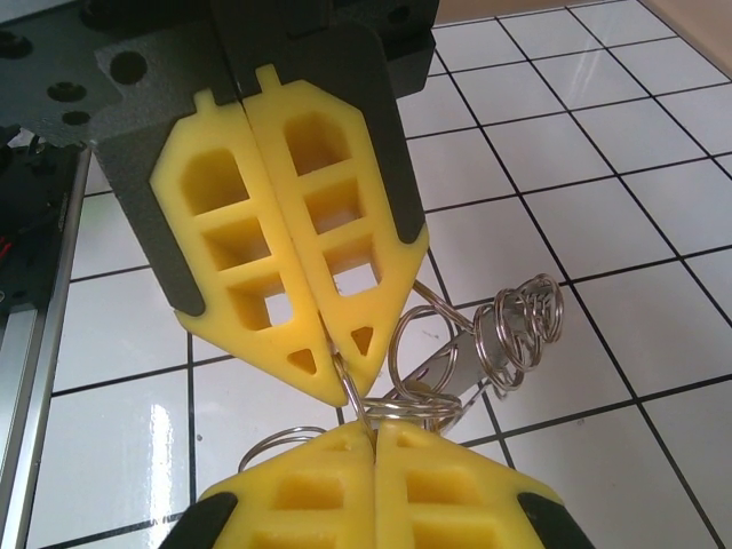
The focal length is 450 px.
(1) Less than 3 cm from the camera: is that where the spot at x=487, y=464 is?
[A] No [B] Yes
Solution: A
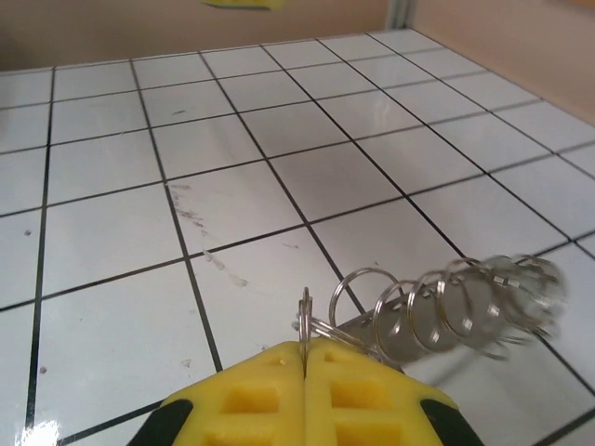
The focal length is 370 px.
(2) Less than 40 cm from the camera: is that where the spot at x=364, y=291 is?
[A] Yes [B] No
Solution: A
